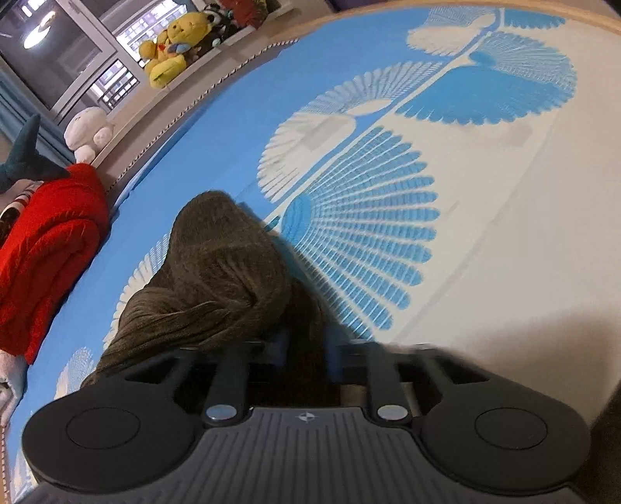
What's the distance to point <408, 199> from the camera position? Answer in a sentence. Answer: Point <408, 199> sits about 8.4 in away.
How far does the camera sit from point <396, 291>? Tell me briefly. Answer: About 7.0 in.
When you look at this picture and think about how far things are from the camera, which would you say is nearer, point <269, 73> or point <324, 197>? Answer in a sentence. Answer: It's point <324, 197>.
how far away is point <266, 178> from point <522, 186>
Tell me briefly. Answer: Roughly 10.6 in in a straight line.
Estimate the camera's range to point <522, 186>. Tell me briefly. Answer: Roughly 6.5 in.
What's the z-distance of point <266, 178> from the camera? Answer in a sentence. Answer: It's about 13.1 in away.
